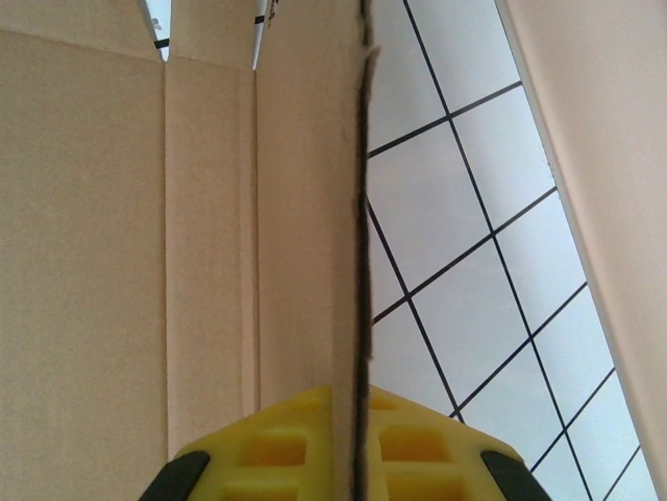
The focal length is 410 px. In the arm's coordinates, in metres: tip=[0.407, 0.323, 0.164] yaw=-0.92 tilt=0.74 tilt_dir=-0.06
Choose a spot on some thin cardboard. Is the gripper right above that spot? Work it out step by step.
Thin cardboard: at (156, 209)
Going straight down, the gripper lands at: (199, 340)
Error right in the image ~ -0.023 m
Error up in the image ~ 0.069 m
Image right, in the arm's axes = (cos(yaw), sin(yaw)) = (cos(-0.92), sin(-0.92)) = (0.606, -0.796)
Image up, in the arm's axes = (-sin(yaw), cos(yaw)) = (0.796, 0.606)
Move = error right * image right + error up * image up = -0.023 * (0.606, -0.796) + 0.069 * (0.796, 0.606) = (0.041, 0.060) m
Goal = tip + move = (0.407, 0.323) + (0.041, 0.060) = (0.448, 0.383) m
Length of the move = sqrt(0.041**2 + 0.060**2) = 0.073 m
Lined up (within 0.02 m)? 0.073 >= 0.02, so no
